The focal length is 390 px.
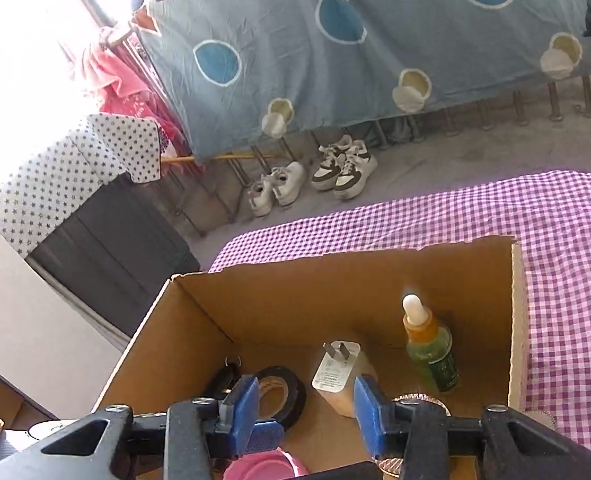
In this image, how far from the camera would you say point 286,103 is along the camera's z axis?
57.20 inches

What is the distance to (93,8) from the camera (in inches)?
62.42

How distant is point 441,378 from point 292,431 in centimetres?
12.7

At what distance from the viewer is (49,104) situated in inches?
58.47

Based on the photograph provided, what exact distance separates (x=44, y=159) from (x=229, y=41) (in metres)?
0.78

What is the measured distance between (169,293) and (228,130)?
1385mm

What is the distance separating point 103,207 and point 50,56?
117.1cm

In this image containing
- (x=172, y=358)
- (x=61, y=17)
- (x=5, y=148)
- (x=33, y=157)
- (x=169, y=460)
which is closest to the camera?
(x=169, y=460)

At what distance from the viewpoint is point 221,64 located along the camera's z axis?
1412 millimetres

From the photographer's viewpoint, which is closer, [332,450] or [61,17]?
[332,450]

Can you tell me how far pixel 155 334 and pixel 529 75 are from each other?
130.8 centimetres

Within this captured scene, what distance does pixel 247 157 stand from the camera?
1744 millimetres

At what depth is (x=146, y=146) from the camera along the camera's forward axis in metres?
1.24

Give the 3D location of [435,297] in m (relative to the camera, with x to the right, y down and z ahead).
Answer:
(0.089, 0.035, 0.240)

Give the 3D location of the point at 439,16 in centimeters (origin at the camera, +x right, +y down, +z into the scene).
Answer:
(43.7, -71.7, 104.6)

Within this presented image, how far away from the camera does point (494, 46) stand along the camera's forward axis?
3.418 ft

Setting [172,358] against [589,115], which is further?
[589,115]

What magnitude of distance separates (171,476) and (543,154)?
1306 mm

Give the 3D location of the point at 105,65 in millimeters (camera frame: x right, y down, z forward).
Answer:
(-829, -792, 1490)

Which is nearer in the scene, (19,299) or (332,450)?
(332,450)

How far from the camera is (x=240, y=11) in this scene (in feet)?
4.07

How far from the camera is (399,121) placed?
1.40 meters

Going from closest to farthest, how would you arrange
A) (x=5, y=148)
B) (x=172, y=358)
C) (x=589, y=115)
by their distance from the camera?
(x=172, y=358), (x=589, y=115), (x=5, y=148)
